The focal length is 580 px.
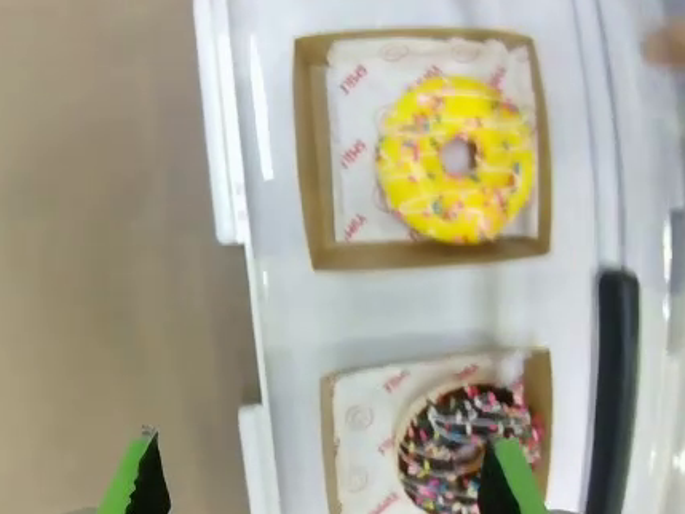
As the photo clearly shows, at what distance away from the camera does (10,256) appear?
330 millimetres

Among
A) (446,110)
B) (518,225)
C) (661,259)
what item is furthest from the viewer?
(661,259)

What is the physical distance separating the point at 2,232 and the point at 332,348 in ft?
0.744

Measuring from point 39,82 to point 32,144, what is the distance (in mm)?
41

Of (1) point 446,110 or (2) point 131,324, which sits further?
(2) point 131,324

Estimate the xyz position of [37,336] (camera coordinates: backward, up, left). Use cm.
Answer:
(-33.8, -5.0, 19.8)

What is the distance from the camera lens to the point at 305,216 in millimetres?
317

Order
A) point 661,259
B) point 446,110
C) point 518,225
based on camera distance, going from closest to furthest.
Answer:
point 446,110
point 518,225
point 661,259

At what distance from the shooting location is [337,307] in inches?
13.74

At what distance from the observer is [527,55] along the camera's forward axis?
319 millimetres

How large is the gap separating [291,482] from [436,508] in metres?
0.095

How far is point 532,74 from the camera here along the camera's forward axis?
0.321m

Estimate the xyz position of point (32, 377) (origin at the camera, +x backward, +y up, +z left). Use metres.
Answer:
(-0.341, -0.079, 0.205)

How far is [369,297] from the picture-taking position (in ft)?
1.150

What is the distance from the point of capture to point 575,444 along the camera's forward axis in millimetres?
377

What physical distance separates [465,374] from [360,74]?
0.190 meters

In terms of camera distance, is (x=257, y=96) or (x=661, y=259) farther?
(x=661, y=259)

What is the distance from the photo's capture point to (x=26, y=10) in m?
0.313

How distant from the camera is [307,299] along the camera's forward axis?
0.346m

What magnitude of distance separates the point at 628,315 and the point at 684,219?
0.263 meters

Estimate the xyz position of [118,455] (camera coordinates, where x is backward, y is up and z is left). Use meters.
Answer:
(-0.352, -0.134, 0.149)

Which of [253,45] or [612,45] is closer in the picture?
[253,45]

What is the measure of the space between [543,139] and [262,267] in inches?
7.21
